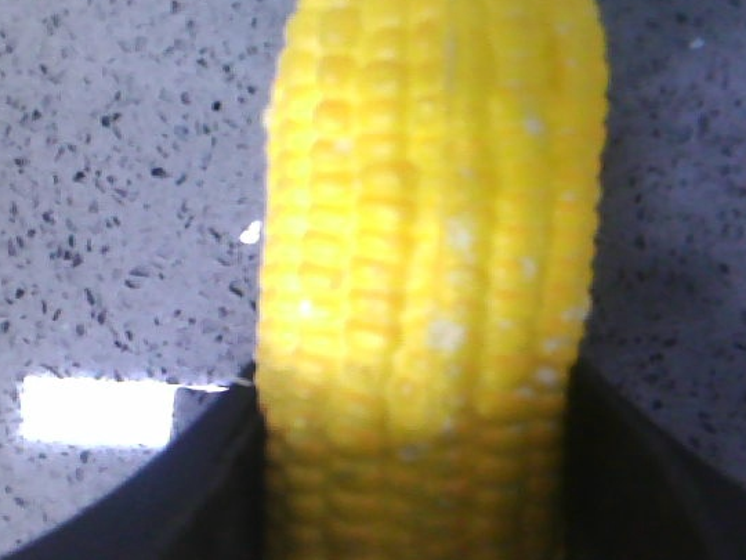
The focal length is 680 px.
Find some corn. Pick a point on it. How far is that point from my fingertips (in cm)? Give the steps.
Where the fingertips would meet: at (419, 404), depth ~ 11.7 cm
Corn: at (435, 115), depth ~ 8.3 cm
Forward = object depth - fingertip depth = 8.3 - 11.7 = -3.4 cm
Right of the fingertips ~ 0.1 cm
Down from the fingertips ~ -4.4 cm
Straight-line distance = sqrt(forward**2 + right**2 + down**2) = sqrt((-3.4)**2 + 0.1**2 + (-4.4)**2) = 5.6 cm
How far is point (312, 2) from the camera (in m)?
0.09
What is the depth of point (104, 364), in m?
0.13
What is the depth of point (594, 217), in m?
0.09
